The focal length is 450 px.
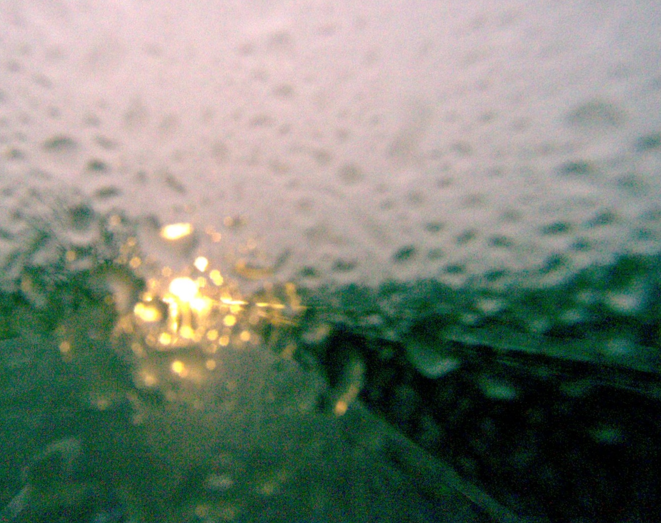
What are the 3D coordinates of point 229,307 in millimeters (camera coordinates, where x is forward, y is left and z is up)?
(64612, 15185, -6640)

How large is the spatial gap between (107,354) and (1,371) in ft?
11.6

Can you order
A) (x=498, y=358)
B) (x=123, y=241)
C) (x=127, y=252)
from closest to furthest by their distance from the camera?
1. (x=498, y=358)
2. (x=123, y=241)
3. (x=127, y=252)

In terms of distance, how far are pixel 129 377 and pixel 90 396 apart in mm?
1983

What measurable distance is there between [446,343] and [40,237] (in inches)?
2077

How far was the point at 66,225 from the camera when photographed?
46.8 m

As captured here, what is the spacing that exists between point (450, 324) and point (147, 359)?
884cm

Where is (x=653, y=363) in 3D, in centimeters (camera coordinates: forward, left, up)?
(414, -235, -81)

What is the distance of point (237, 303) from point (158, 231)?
1681 centimetres

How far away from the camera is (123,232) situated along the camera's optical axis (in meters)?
57.5

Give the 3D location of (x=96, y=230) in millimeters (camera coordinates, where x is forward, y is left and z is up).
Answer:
(53352, 30071, 4319)

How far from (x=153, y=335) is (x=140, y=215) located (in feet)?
142

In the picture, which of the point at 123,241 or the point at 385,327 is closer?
the point at 385,327

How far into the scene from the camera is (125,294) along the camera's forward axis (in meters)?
59.4

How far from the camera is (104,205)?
50721mm

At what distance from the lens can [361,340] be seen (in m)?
10.0

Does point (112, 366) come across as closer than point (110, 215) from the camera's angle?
Yes

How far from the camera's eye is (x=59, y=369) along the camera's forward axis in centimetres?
1011

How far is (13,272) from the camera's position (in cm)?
4366

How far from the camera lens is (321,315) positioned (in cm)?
1416

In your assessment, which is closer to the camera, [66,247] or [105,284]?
[66,247]

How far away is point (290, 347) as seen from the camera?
1454 cm

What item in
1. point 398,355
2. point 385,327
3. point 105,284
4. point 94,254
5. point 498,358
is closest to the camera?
point 498,358
